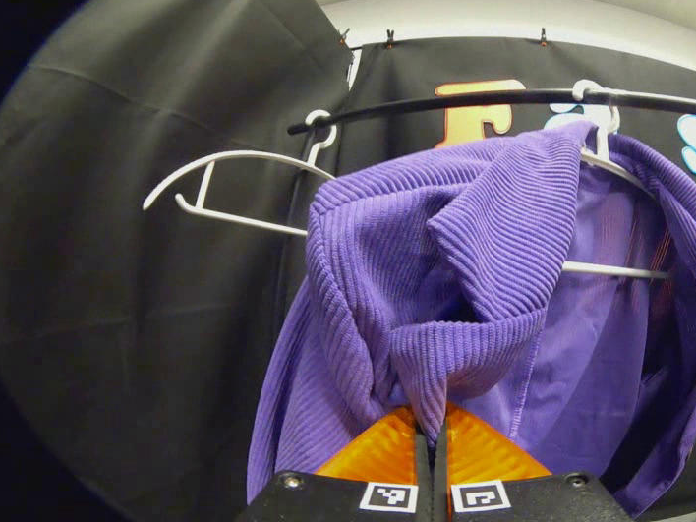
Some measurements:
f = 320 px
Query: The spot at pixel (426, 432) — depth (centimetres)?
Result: around 10.0 centimetres
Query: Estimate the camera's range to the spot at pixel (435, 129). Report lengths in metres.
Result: around 0.838 metres
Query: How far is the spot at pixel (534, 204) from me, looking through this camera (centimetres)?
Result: around 11.8 centimetres
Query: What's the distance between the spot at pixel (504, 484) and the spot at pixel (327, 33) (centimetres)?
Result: around 119.3 centimetres
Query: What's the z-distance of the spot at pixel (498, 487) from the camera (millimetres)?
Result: around 56 millimetres
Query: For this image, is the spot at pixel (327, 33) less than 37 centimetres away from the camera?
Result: no
